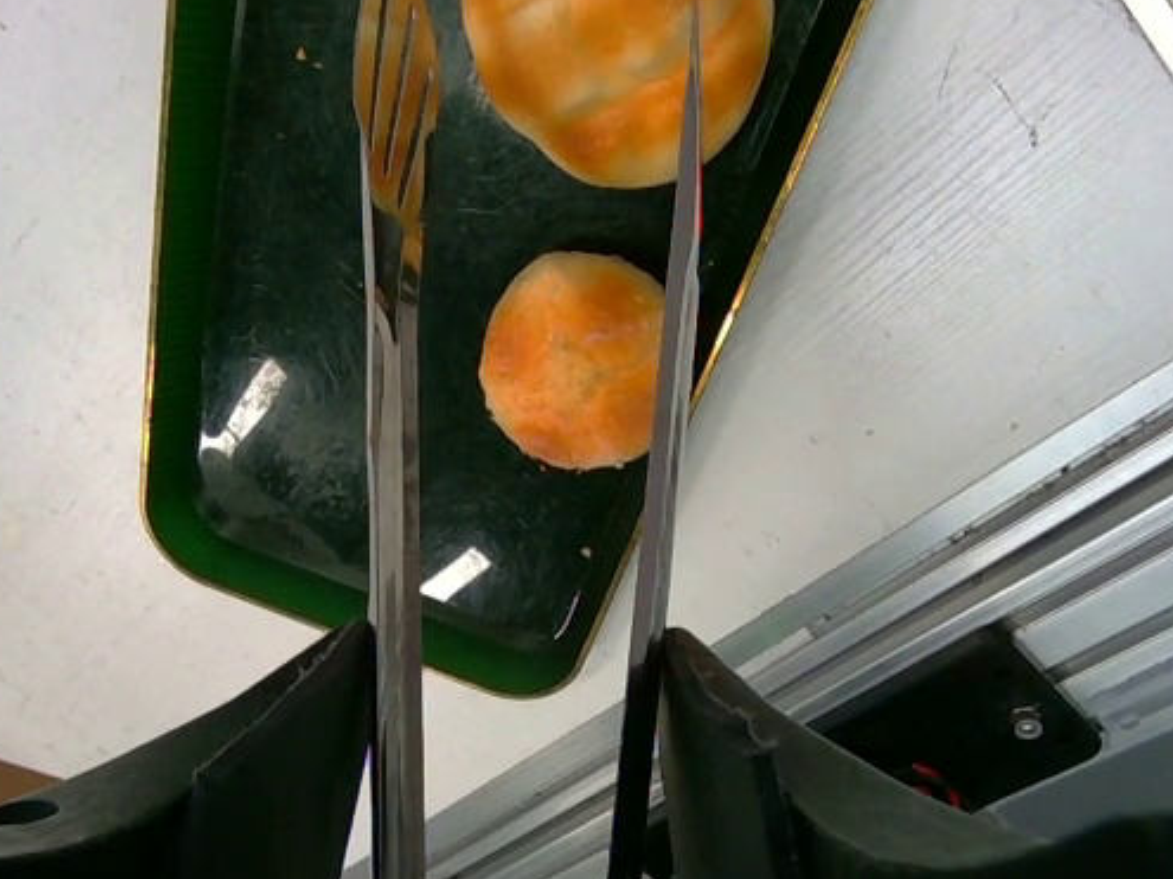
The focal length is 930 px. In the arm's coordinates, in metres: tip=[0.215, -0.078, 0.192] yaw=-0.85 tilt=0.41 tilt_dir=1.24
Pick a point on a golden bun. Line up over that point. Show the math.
Golden bun: at (577, 328)
Where the gripper would land: (637, 361)
Gap right in the image ~ -0.018 m
Gap up in the image ~ 0.008 m
Image right, in the arm's axes = (cos(yaw), sin(yaw)) = (cos(-0.85), sin(-0.85)) = (0.660, -0.751)
Image up, in the arm's axes = (-sin(yaw), cos(yaw)) = (0.751, 0.660)
Move = gap right * image right + gap up * image up = -0.018 * (0.660, -0.751) + 0.008 * (0.751, 0.660) = (-0.006, 0.019) m
New position = tip + move = (0.215, -0.078) + (-0.006, 0.019) = (0.209, -0.059) m
Length of the move = sqrt((-0.006)**2 + 0.019**2) = 0.01992 m
Lined up already (within 0.02 m)? 0.01992 < 0.02, so yes
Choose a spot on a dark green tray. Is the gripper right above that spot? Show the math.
Dark green tray: at (254, 501)
Where the gripper would land: (637, 361)
Gap right in the image ~ -0.155 m
Gap up in the image ~ -0.084 m
Image right, in the arm's axes = (cos(yaw), sin(yaw)) = (cos(-0.85), sin(-0.85)) = (0.660, -0.751)
Image up, in the arm's axes = (-sin(yaw), cos(yaw)) = (0.751, 0.660)
Move = gap right * image right + gap up * image up = -0.155 * (0.660, -0.751) + (-0.084) * (0.751, 0.660) = (-0.165, 0.061) m
New position = tip + move = (0.215, -0.078) + (-0.165, 0.061) = (0.050, -0.017) m
Length of the move = sqrt((-0.165)**2 + 0.061**2) = 0.176 m
Lined up (within 0.02 m)? 0.176 >= 0.02, so no
